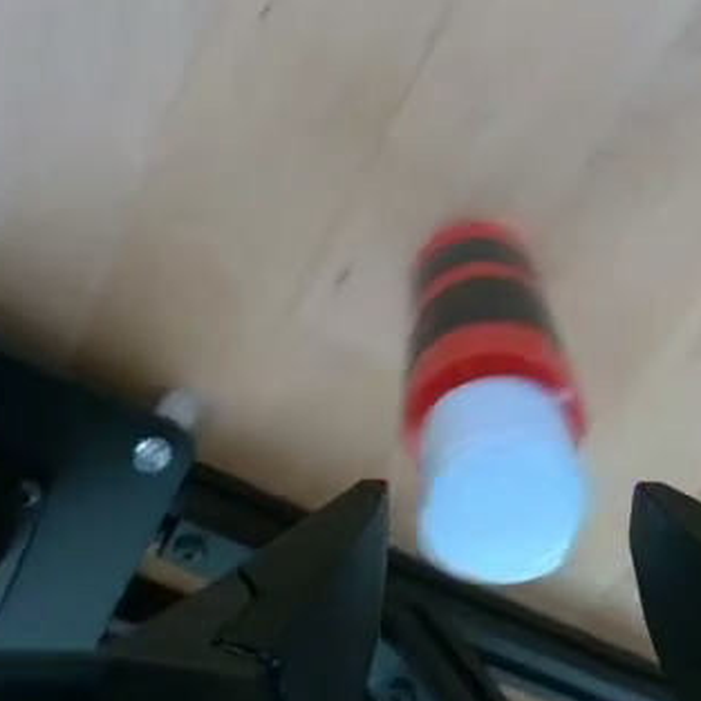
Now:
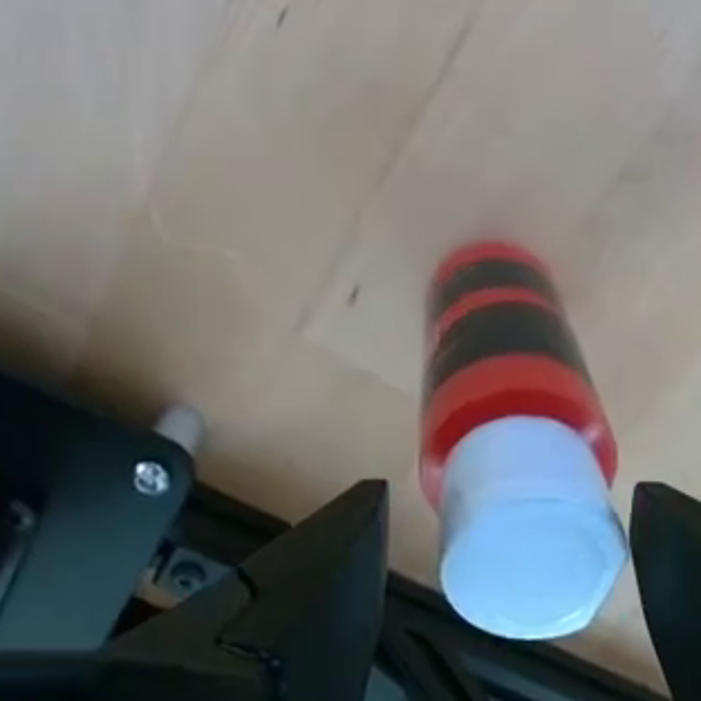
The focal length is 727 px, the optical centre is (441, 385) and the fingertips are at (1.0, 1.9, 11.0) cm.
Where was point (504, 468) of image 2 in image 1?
[477, 425]
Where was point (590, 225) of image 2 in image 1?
[565, 202]
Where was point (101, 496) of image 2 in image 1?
[105, 474]
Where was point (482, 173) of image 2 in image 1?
[461, 156]
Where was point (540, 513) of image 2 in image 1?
[511, 466]
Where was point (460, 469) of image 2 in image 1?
[436, 427]
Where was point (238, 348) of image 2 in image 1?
[233, 330]
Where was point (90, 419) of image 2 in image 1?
[93, 401]
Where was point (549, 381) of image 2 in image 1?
[524, 347]
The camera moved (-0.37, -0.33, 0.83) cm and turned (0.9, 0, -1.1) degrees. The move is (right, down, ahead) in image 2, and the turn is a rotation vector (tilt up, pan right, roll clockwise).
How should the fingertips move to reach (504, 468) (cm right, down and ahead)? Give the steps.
In image 1: (477, 425)
Lens distortion: small
Corrected for the turn = (477, 425) rotated by (-0.9, 0, 1.1) degrees = (476, 437)
Shift in y = 437 - 468 = -31 px
Pixels from centre = 437 - 385 = 52 px
Depth = (focal length * move down - pixels from centre * move ahead) / shift = (727 * (-0.33) - 52 * 0.83) / (-31) = (-239.91 - 43.16) / (-31) = -283.07 / (-31) = 9.1 cm
Right of the camera = (x - centre x) * depth / focal length = (504 - 441) * 9.1 / 727 = 0.8 cm
Down from the camera = (y - centre y) * depth / focal length = (468 - 385) * 9.1 / 727 = 1.0 cm
Offset = (right, down, depth) - fingertips = (0.8, 1.0, 9.1) - (1.0, 1.9, 11.0) = (-0.2, -0.9, -1.9) cm
If I closed now, would that point be between the fingertips? maybe
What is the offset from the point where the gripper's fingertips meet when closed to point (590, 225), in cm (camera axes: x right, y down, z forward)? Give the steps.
In image 1: (565, 202)
Lens distortion: small
Corrected for the turn = (565, 202) rotated by (-0.9, 0, 1.1) degrees = (568, 216)
Shift in x = 568 - 590 = -22 px
Pixels from centre = 568 - 441 = 127 px
Depth = (focal length * move right - pixels from centre * move ahead) / shift = (727 * (-0.37) - 127 * 0.83) / (-22) = (-268.99 - 105.41) / (-22) = -374.4 / (-22) = 17.0 cm
Right of the camera = (x - centre x) * depth / focal length = (590 - 441) * 17.0 / 727 = 3.5 cm
Down from the camera = (y - centre y) * depth / focal length = (225 - 385) * 17.0 / 727 = -3.7 cm
Offset = (right, down, depth) - fingertips = (3.5, -3.7, 17.0) - (1.0, 1.9, 11.0) = (2.5, -5.6, 6.0) cm
If I closed now, would that point be between the fingertips? no
